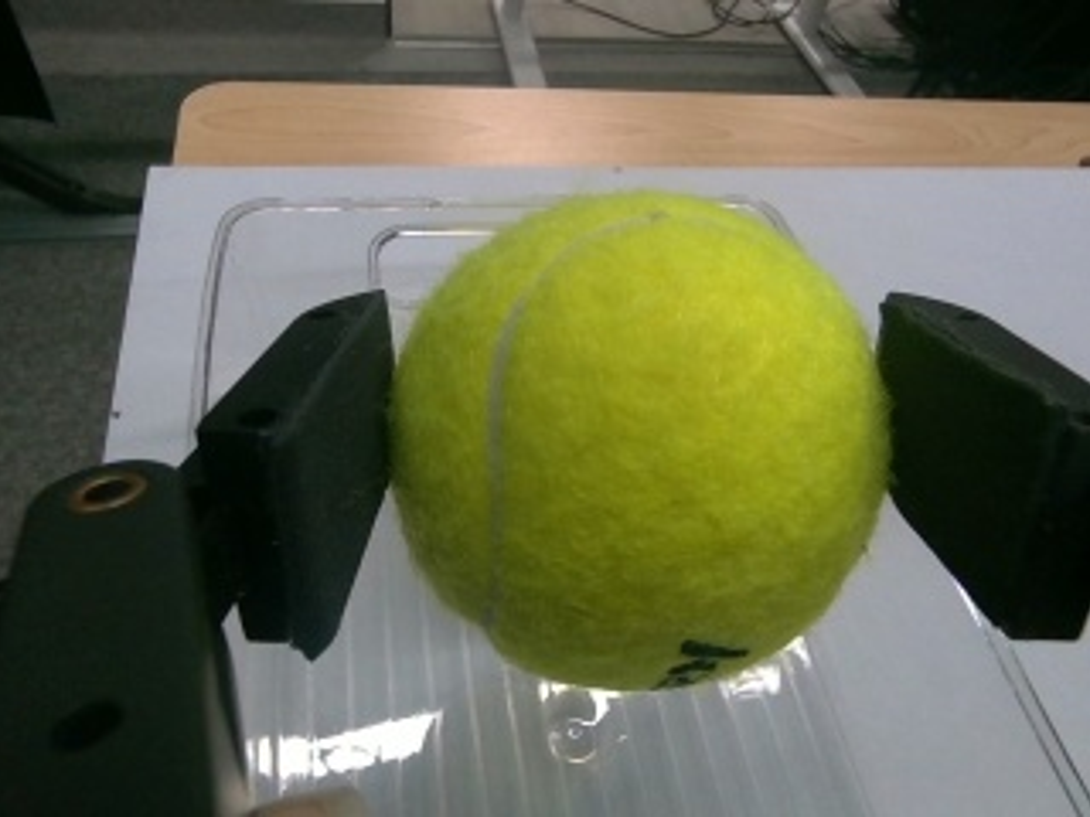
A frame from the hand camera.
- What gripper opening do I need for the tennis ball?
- 65 millimetres
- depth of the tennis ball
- 81 millimetres
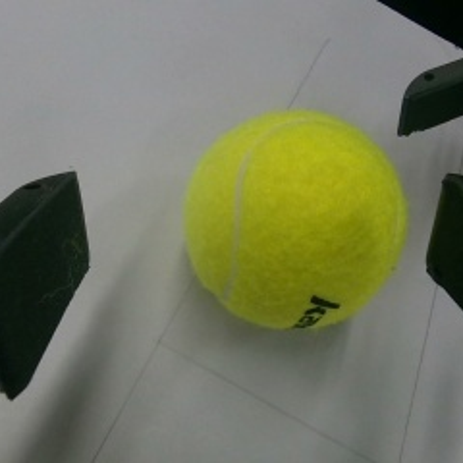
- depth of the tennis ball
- 100 millimetres
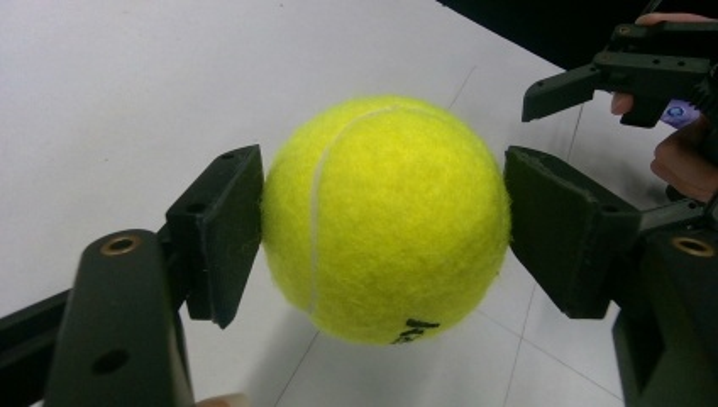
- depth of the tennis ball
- 79 millimetres
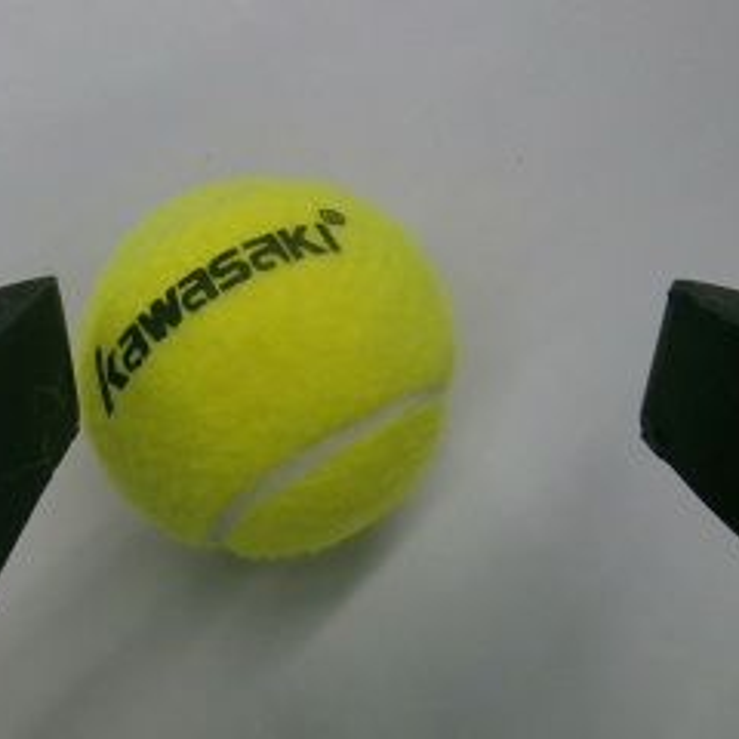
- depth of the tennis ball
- 91 millimetres
